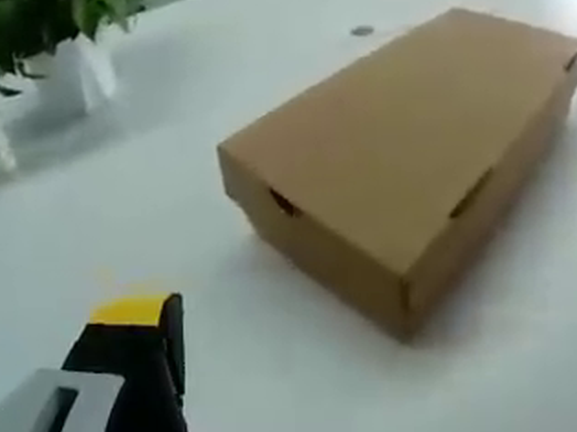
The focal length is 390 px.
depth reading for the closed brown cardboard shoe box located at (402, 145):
0.21 m.
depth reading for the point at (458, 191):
0.18 m.
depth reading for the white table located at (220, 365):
0.25 m.
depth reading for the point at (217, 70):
0.55 m.
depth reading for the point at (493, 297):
0.23 m.
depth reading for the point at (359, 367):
0.23 m.
